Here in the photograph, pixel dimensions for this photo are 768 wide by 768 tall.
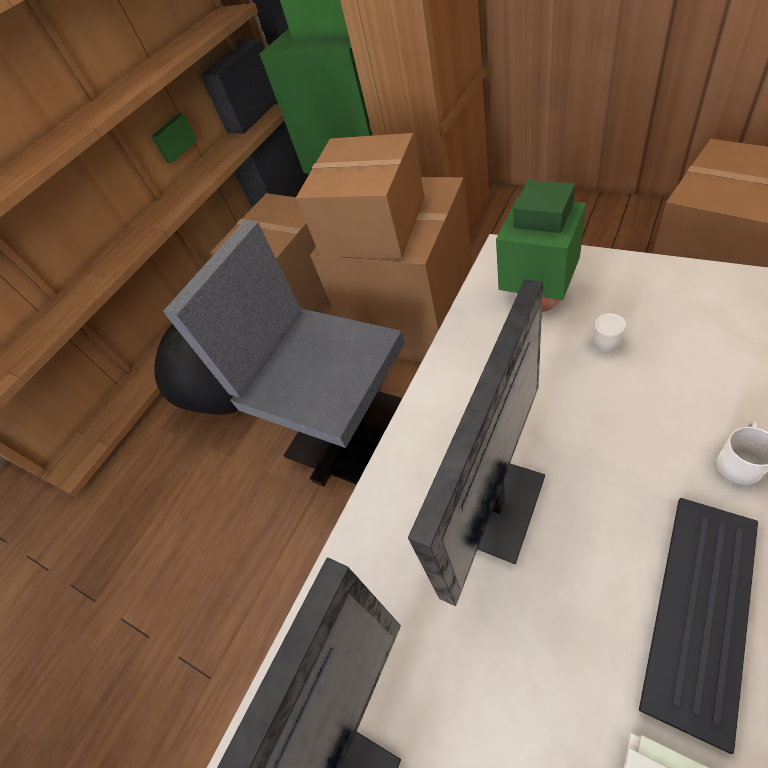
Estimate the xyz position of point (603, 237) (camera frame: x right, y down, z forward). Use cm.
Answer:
(115.0, -76.7, 264.2)

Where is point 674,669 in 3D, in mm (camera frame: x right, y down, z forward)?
(516, 507, 896)

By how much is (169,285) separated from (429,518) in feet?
8.356

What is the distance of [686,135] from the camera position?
96.39 inches

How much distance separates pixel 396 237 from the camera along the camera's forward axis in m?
1.852

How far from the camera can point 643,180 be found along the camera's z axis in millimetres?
2709

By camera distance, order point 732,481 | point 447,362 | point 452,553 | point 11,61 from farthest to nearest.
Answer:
point 11,61 > point 447,362 > point 732,481 > point 452,553

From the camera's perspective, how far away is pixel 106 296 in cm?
221.9

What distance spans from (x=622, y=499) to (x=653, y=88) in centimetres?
218.2

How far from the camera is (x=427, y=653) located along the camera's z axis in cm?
101.2

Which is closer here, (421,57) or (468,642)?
(468,642)

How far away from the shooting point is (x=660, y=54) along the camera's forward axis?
224.1cm

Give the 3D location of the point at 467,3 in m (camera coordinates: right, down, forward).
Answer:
(0.359, -1.637, 2.170)

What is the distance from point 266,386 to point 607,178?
2.229 m

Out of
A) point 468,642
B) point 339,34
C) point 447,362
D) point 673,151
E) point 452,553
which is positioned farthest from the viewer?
point 673,151

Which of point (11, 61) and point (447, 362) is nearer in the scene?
point (447, 362)

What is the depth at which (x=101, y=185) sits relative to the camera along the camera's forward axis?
2.331m

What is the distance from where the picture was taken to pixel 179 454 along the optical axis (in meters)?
2.402

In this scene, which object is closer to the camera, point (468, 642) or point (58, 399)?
point (468, 642)

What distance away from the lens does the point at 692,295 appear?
1.388 meters

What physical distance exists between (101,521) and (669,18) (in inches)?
129.57

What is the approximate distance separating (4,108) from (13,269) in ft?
1.998

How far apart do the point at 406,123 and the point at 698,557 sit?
2050 millimetres
